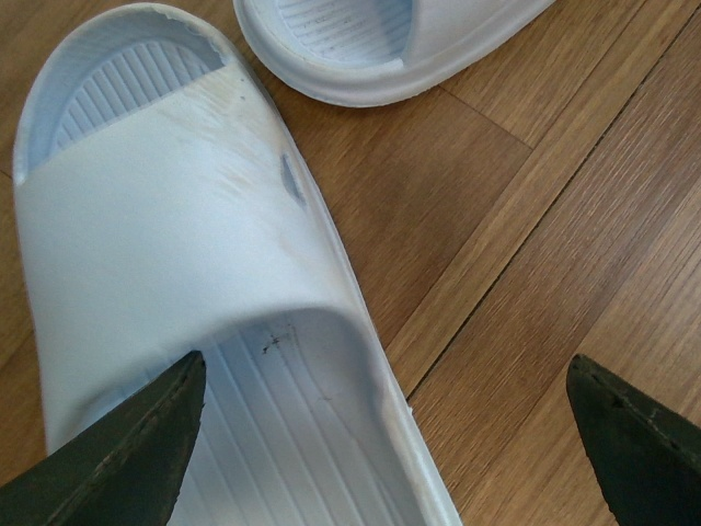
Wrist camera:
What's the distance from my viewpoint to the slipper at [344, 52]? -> roughly 15.3cm
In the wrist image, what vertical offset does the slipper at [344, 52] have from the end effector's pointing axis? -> up by 5.9cm
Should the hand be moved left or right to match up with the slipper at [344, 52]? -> left
